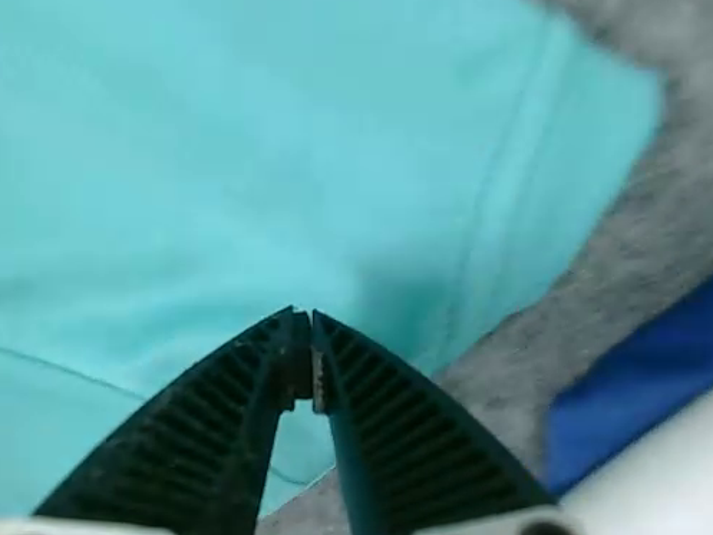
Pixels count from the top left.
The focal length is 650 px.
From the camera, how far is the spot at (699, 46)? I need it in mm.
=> about 138 mm
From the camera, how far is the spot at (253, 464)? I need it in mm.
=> about 100 mm
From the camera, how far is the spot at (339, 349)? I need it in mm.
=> about 121 mm
